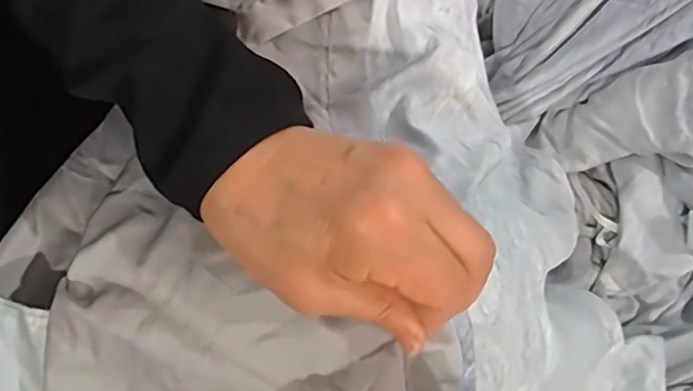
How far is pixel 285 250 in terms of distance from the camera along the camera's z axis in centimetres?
21.4

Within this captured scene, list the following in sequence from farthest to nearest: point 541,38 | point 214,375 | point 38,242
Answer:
point 541,38, point 38,242, point 214,375

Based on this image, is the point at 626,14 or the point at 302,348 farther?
the point at 626,14

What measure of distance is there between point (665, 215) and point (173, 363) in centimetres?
55.8

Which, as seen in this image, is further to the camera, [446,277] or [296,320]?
[296,320]

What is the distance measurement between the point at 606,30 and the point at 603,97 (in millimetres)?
71

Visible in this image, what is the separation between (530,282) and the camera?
0.30m

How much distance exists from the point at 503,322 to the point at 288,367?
10.6 cm

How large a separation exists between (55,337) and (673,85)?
1.906ft

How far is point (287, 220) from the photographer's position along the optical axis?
0.692 feet

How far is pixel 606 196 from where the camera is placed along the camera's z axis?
2.222 feet

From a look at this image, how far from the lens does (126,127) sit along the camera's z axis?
351 millimetres

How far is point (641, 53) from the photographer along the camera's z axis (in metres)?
0.63

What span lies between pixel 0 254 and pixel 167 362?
0.386 feet

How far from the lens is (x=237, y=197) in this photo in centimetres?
21.9

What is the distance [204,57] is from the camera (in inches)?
8.87

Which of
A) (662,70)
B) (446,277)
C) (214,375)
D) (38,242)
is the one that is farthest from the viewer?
(662,70)

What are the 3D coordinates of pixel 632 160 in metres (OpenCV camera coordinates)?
(0.317, -0.038, 0.647)

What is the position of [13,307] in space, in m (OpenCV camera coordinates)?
(-0.156, 0.052, 0.279)

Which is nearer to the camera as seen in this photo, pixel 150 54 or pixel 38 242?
pixel 150 54

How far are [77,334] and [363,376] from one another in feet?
0.42

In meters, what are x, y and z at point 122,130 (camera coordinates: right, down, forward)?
(-0.132, -0.038, 0.350)

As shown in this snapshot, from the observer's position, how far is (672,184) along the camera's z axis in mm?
628
